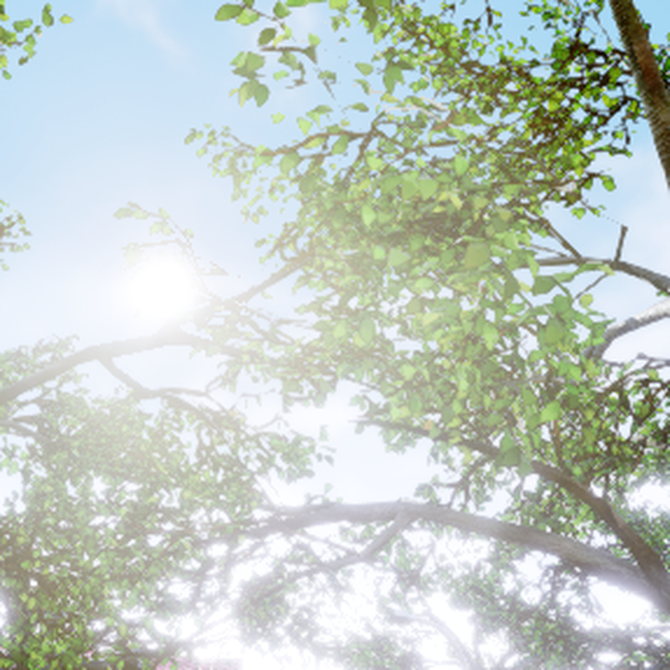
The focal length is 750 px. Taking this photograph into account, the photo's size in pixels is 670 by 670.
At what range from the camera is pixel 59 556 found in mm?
8706

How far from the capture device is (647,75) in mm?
7101

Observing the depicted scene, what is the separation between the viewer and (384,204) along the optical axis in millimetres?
8552

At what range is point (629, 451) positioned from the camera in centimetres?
853

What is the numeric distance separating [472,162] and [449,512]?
193 inches

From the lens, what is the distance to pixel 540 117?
8.49 meters

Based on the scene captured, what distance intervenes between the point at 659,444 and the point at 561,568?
6.36 ft

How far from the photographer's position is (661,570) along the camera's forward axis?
6.30m

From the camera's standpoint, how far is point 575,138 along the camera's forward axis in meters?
9.24

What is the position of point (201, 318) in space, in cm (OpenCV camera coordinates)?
(-109, -13, 580)

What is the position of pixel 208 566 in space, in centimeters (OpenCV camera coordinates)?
(-133, 233, 750)

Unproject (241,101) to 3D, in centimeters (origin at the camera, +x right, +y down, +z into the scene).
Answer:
(-50, -119, 374)

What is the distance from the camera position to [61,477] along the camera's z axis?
12.4m

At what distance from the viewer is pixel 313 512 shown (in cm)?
869
